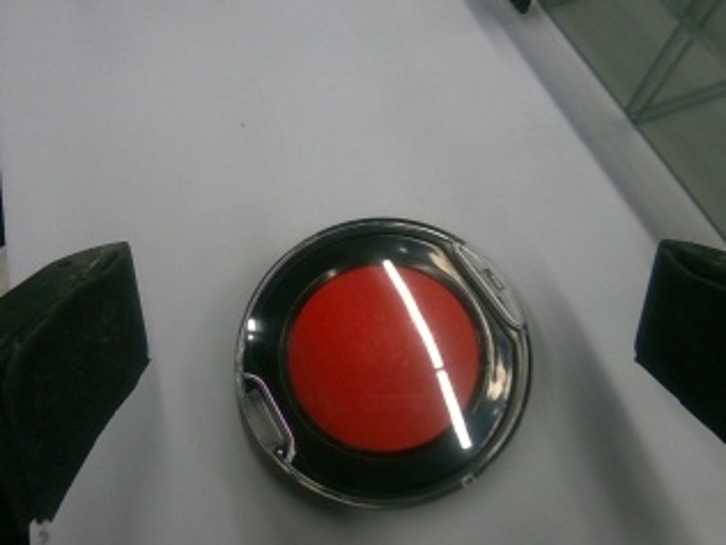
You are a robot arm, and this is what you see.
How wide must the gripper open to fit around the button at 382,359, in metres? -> About 0.063 metres.
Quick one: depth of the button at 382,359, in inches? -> About 4.2 inches.
